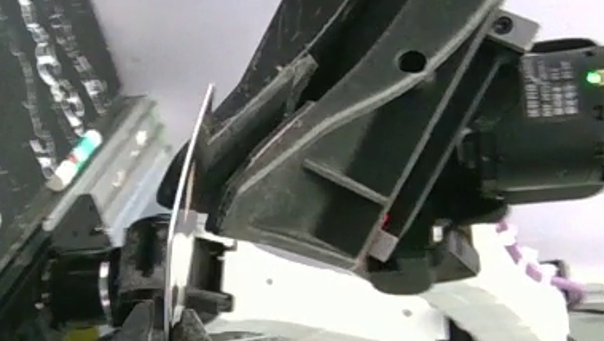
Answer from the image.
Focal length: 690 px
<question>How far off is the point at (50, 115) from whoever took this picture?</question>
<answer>56.8 cm</answer>
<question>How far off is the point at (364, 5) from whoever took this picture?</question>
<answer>22.7 cm</answer>
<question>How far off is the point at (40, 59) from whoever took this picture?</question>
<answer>56.4 cm</answer>
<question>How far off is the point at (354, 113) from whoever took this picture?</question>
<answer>19.4 cm</answer>
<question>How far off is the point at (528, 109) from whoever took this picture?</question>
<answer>29.5 cm</answer>
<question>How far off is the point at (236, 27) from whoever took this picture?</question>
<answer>70.1 cm</answer>
